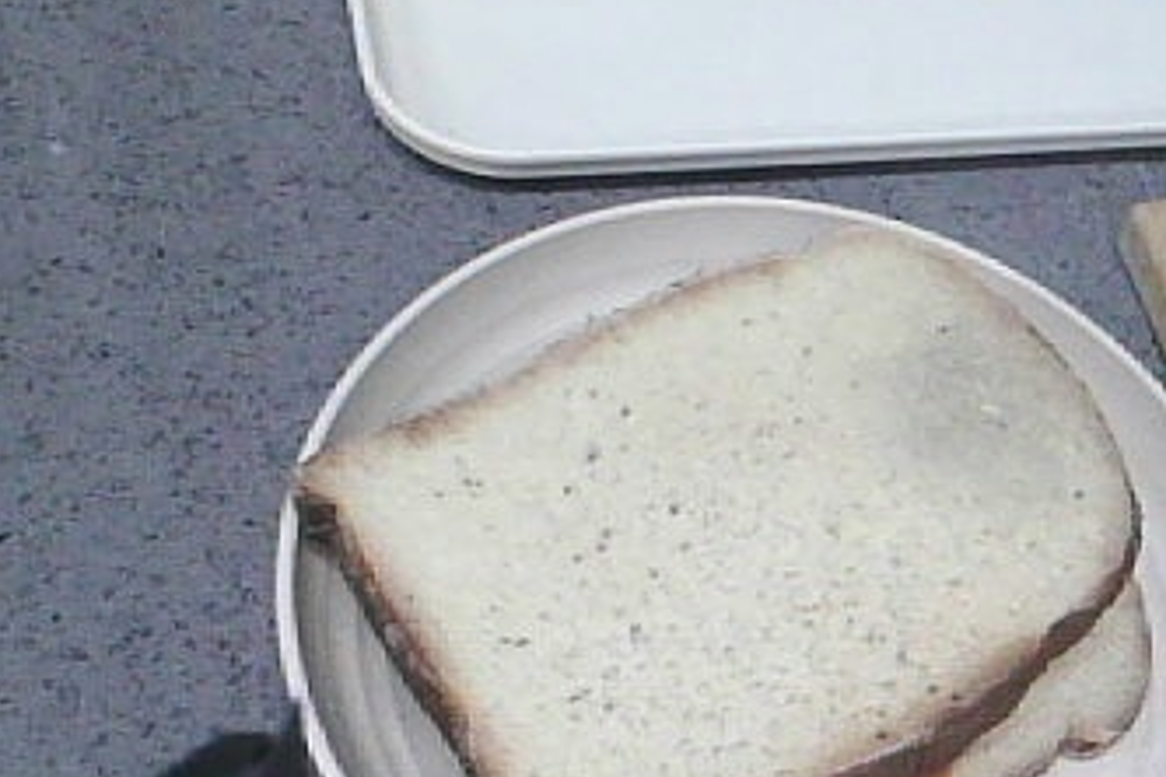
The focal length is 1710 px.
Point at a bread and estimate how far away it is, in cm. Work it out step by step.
Pixel: (726, 565)
Endpoints: (446, 737), (1071, 370)
Size in pixels = √((1071 − 446)² + (737 − 370)²) = 725 px
Physical size ≈ 14.0 cm
Depth = focal length × physical size / size in pixels = 1710 × 14.0 / 725 = 33.0 cm
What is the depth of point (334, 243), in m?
0.395
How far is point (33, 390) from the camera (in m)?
0.355
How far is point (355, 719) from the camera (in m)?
0.314
